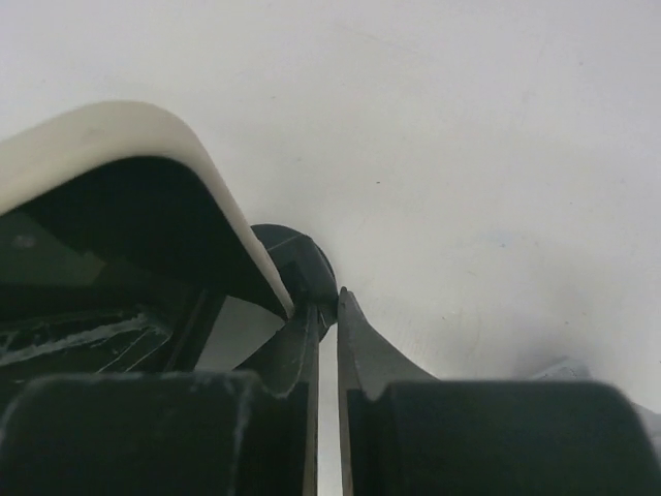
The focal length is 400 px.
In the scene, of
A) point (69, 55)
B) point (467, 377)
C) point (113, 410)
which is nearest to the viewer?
point (113, 410)

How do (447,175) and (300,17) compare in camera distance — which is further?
(300,17)

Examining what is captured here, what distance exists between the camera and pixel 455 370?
1.015 feet

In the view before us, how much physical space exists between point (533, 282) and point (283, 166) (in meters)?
0.228

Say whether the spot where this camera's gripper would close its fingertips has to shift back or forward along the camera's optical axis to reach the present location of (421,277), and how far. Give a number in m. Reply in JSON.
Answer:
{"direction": "forward", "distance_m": 0.176}

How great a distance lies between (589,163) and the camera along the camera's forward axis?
0.349m

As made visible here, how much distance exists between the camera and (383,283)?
32.4 centimetres

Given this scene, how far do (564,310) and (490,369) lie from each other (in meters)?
0.078

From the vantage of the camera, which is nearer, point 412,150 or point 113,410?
point 113,410

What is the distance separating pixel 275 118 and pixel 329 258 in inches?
5.37

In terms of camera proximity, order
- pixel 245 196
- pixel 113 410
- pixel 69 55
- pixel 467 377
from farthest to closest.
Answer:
pixel 69 55, pixel 245 196, pixel 467 377, pixel 113 410

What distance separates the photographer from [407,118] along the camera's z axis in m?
0.358

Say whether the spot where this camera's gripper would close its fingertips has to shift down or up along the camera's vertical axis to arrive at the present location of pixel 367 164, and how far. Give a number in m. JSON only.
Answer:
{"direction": "up", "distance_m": 0.094}

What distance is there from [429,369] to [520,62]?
0.292 metres

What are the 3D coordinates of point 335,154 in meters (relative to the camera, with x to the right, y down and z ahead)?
(0.003, -0.086, 0.349)

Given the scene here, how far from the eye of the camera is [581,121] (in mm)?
358

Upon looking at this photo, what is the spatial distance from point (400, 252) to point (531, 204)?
0.397ft

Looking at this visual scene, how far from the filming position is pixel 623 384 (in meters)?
0.307

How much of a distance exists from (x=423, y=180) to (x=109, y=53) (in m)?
0.312

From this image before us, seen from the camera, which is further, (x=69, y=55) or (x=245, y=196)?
(x=69, y=55)

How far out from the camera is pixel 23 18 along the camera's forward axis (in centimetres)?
37.9

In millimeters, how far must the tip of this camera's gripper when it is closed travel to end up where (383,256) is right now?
186

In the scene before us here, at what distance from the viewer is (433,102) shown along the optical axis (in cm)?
36.1

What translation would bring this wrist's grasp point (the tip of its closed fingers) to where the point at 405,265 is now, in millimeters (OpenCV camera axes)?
(61, -8, 178)

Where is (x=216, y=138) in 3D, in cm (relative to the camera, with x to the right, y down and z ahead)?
(-10.1, -10.0, 35.2)

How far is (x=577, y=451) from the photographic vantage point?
1.18 inches

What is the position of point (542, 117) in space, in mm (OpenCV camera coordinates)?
(189, -122, 359)
